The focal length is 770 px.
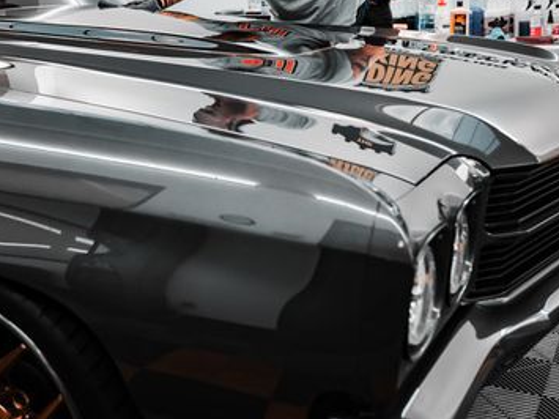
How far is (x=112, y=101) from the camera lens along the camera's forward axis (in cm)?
134

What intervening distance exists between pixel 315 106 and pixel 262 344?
492 mm

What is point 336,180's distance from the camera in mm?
1127

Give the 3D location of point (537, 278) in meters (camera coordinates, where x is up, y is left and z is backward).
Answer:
(-0.13, -0.51, -1.60)

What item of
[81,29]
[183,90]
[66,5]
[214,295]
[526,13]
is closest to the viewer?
[214,295]

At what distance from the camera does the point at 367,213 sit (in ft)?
3.57

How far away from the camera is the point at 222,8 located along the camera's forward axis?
19.3 ft

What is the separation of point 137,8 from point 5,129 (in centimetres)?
119

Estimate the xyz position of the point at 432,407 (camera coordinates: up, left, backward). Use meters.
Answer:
(-0.28, -0.22, -1.18)

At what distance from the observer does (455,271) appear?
1.32 meters

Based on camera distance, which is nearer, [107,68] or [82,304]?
[82,304]

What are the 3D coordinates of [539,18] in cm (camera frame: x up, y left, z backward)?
(117, -157, -470)

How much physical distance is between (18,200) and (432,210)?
0.65 meters

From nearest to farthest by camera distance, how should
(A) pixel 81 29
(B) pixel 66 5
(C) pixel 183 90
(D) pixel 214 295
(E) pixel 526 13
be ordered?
(D) pixel 214 295, (C) pixel 183 90, (A) pixel 81 29, (B) pixel 66 5, (E) pixel 526 13

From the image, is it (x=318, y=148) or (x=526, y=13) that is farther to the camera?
(x=526, y=13)

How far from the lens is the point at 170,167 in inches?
46.3

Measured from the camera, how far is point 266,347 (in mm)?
1115

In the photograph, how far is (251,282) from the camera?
111 centimetres

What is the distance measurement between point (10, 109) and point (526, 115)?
1.01 meters

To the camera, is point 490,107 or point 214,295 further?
point 490,107

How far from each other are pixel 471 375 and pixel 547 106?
698 mm

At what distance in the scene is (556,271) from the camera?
1.68 meters

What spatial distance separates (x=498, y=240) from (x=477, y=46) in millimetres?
904
